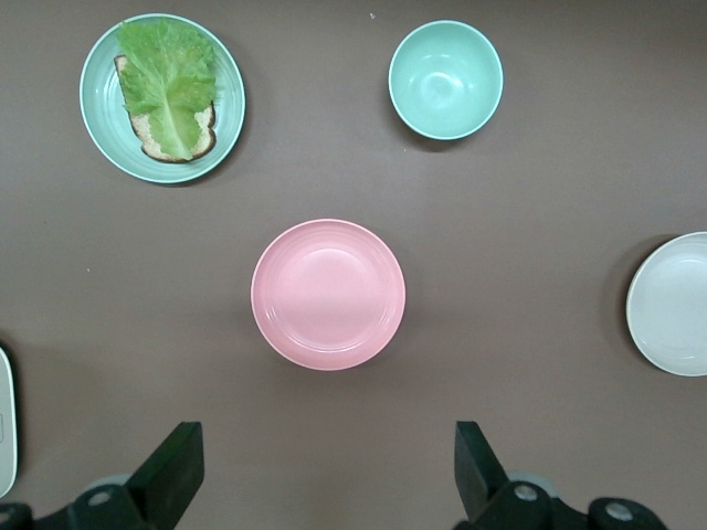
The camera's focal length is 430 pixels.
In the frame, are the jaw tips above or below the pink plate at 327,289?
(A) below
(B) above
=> A
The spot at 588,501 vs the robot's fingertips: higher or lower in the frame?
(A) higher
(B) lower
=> B
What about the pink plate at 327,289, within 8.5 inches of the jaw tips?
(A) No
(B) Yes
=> A
